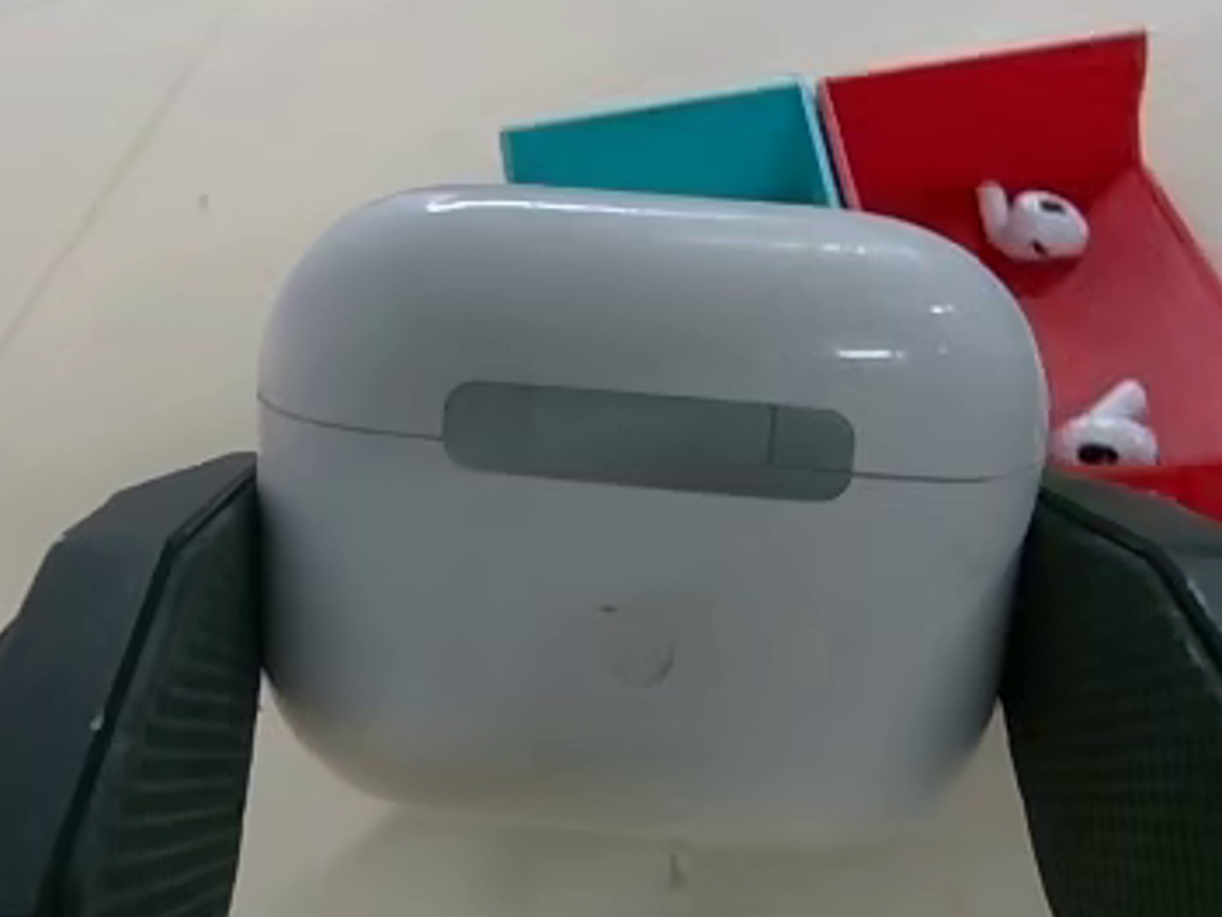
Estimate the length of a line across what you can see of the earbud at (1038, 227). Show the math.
Actual size ~ 2.3 cm
Edges: (984, 220), (1087, 234)
Size in the image = sqrt((1087 - 984)**2 + (234 - 220)**2) = 104 px
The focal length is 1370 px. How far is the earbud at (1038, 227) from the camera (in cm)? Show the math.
Depth = focal length * actual size / size in the image = 1370 * 2.3 / 104 = 30.3 cm
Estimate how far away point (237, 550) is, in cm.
9.2
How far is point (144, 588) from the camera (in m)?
0.078
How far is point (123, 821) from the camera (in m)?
0.065
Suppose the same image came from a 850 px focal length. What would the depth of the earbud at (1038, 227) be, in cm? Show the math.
Depth = focal length * actual size / size in the image = 850 * 2.3 / 104 = 18.8 cm
